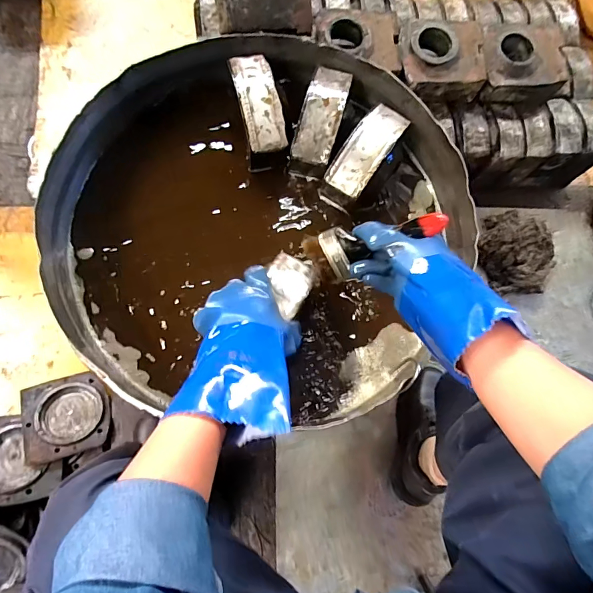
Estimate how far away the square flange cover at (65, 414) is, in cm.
71.5
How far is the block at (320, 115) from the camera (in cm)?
57.4
